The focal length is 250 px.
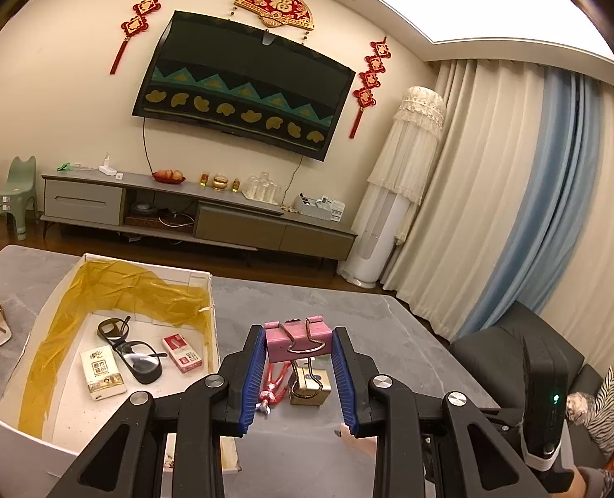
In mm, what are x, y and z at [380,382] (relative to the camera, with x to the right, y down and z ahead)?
(26, 45, 76)

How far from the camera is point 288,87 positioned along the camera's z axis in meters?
1.507

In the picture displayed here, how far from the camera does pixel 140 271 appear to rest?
333 mm

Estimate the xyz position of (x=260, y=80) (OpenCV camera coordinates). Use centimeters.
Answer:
(-29.9, -114.1, 141.1)

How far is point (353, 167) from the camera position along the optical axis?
6.915 ft

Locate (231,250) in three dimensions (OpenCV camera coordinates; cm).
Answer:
(-56.8, 0.9, 186.0)

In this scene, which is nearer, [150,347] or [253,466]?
[253,466]

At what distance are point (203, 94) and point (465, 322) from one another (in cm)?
235.4

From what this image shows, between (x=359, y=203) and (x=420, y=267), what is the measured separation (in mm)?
797

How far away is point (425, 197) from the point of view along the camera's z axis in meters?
1.923

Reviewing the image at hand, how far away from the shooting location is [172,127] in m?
1.406

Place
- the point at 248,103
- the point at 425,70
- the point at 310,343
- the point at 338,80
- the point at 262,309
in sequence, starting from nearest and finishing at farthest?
the point at 310,343, the point at 262,309, the point at 248,103, the point at 338,80, the point at 425,70

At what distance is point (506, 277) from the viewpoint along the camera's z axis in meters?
1.311

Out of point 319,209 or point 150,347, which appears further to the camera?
point 319,209

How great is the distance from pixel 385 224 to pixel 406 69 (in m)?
1.588

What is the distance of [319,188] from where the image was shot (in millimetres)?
2071

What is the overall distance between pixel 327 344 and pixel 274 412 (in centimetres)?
28.0

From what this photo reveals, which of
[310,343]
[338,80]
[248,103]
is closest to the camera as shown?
[310,343]

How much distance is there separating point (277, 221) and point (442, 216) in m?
1.295

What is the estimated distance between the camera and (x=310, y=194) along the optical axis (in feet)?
6.774

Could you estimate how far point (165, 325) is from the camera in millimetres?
385

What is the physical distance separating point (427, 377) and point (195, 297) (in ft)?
1.757
